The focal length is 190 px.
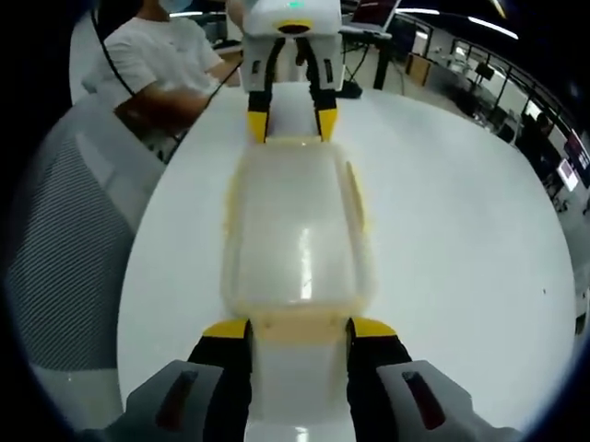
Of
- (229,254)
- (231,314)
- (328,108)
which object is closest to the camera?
(231,314)

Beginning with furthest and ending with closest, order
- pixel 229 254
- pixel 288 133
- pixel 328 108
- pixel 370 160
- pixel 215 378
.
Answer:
pixel 288 133 > pixel 370 160 > pixel 328 108 > pixel 229 254 > pixel 215 378

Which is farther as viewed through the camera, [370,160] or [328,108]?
[370,160]

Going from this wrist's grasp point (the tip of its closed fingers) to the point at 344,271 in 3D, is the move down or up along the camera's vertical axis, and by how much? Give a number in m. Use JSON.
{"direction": "up", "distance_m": 0.023}

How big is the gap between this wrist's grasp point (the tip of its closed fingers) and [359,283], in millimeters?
38

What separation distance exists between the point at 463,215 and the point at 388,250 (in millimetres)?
129

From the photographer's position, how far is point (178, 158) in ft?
0.70

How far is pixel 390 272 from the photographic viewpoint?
0.466 feet

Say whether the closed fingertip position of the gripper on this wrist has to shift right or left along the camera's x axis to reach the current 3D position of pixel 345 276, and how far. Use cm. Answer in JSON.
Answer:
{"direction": "right", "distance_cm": 2.3}

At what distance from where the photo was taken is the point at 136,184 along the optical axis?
172 mm

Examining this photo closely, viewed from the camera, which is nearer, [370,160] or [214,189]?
[214,189]

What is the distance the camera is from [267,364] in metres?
0.11

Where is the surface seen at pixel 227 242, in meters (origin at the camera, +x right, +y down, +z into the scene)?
(-0.058, 0.013, 0.153)

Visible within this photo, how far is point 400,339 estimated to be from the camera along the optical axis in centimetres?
11.5

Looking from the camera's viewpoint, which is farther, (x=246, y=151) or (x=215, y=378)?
(x=246, y=151)

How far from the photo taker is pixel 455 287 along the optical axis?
13.1cm

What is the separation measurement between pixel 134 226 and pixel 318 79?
0.850 feet

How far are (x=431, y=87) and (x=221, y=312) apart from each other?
508.8 centimetres

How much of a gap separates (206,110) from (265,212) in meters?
0.27

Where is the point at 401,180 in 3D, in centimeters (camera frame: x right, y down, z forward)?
(11.5, -5.2, 19.3)

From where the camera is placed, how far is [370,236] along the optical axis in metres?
0.16

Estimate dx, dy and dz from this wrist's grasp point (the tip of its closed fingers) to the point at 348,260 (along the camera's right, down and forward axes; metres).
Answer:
(0.027, -0.030, 0.015)

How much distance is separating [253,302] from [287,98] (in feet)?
1.07

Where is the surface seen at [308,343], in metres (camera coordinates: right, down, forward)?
(0.007, 0.077, 0.113)

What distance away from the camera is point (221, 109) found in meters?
0.28

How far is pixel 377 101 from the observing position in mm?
309

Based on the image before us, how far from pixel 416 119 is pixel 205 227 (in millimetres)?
396
